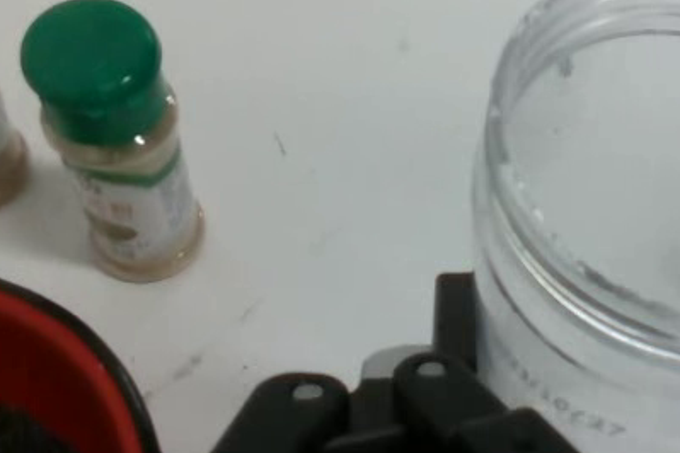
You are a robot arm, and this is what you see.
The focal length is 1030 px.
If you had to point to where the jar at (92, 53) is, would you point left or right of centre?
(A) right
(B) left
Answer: (B)
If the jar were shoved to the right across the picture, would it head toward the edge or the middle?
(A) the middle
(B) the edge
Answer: (A)
